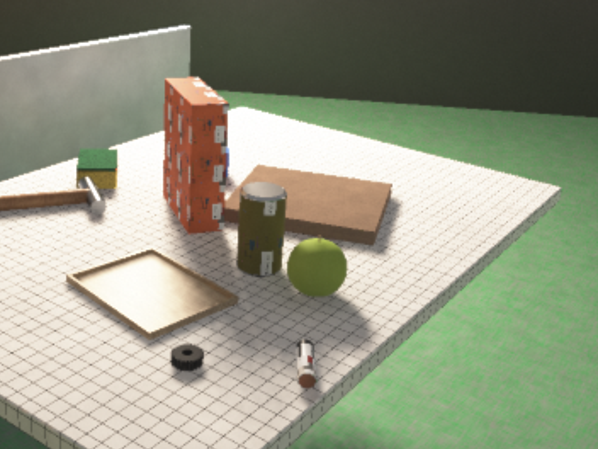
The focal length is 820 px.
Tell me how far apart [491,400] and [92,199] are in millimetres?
1143

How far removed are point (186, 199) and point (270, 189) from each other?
18.8 centimetres

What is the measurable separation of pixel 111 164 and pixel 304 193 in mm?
347

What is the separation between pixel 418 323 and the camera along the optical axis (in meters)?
1.121

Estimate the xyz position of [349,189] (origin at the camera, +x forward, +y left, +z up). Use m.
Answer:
(1.440, -0.088, 0.061)

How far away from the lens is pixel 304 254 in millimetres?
1090

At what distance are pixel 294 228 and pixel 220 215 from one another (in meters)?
0.122

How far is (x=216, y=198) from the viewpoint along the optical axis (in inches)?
50.03

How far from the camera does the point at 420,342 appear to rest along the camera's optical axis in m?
2.214

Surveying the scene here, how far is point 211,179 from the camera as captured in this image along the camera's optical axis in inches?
49.37

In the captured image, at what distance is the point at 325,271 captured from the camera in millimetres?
1082

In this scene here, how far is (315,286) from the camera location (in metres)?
1.088

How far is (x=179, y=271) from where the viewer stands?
3.791ft

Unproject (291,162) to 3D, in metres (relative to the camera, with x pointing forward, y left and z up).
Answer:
(1.622, 0.015, 0.123)

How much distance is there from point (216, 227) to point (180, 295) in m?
0.219

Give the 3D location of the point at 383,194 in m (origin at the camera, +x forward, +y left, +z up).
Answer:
(1.429, -0.146, 0.052)

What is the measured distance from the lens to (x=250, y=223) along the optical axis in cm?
113.1
